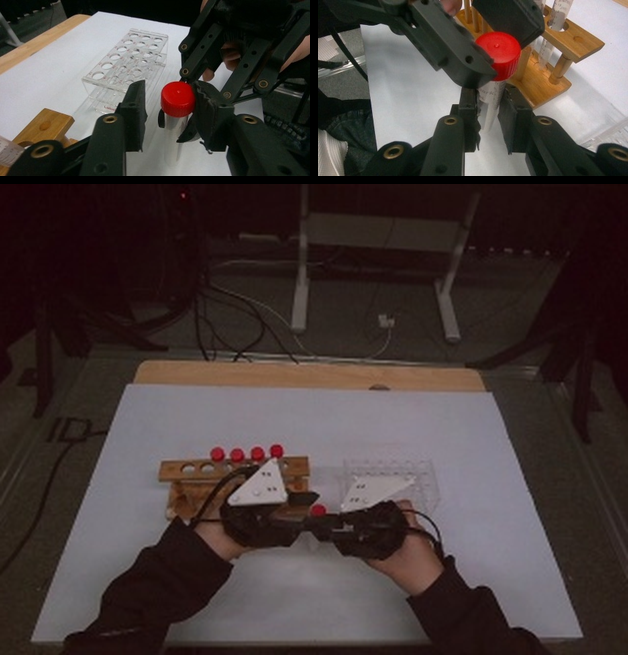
Estimate how far from the lens the red cap @ (x=499, y=49) is. A rough figure will do. Write numbers in words.
=> Two inches
Camera-to-point at (x=514, y=130) range? A rough figure will do. Write numbers in words.
=> Three inches
How far from the camera would you say the point at (x=424, y=109) is? A rough figure will do. Write numbers in words.
=> Nine inches
Could you estimate how far the point at (x=567, y=126) is from the camera? A rough figure will do. Write numbers in words.
=> Eight inches
depth of the point at (x=382, y=138)
A rough figure will do. Write numbers in words.
=> Eight inches
From the camera's viewpoint, is the point at (x=477, y=15) closer in than the point at (x=524, y=165)?
=> No
How far off is the point at (x=387, y=101) from whoever took this picture? A rough figure will do. Write numbers in words.
=> Nine inches
need distance the red cap @ (x=499, y=49) to the point at (x=477, y=15)
A rough figure will do. Write numbers in words.
=> Nine inches
